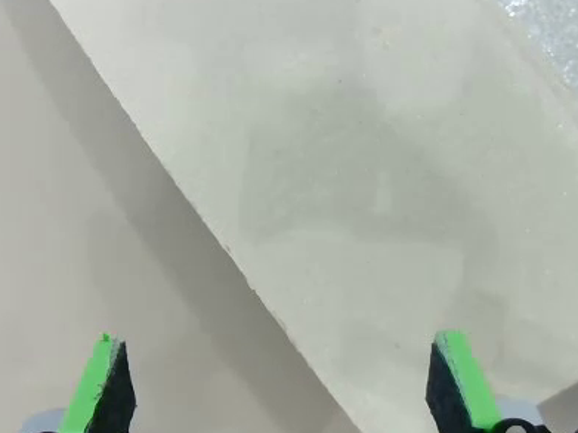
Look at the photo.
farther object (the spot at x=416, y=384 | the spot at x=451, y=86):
The spot at x=416, y=384.
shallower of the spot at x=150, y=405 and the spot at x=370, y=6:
The spot at x=370, y=6.
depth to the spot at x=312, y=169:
0.178 meters.
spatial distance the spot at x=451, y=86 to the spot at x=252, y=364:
0.153 meters.
